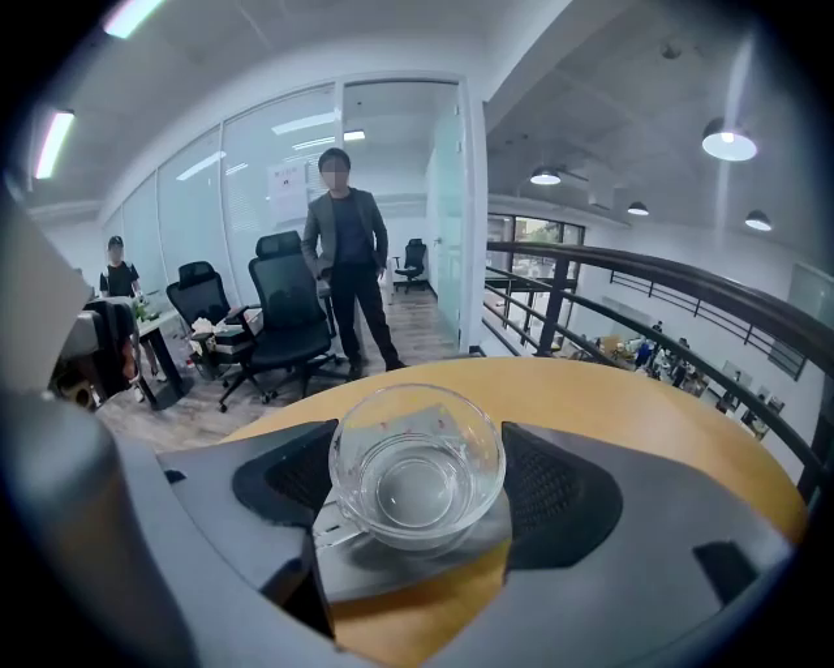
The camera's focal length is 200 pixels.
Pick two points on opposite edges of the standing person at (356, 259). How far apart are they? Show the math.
Actual size: about 49.9 cm
Edge pixels: (310, 269), (386, 254)
Apparent size = sqrt((386 - 310)^2 + (269 - 254)^2) = 77 px
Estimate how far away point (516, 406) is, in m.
0.250
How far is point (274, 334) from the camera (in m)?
1.285
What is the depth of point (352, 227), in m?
1.114
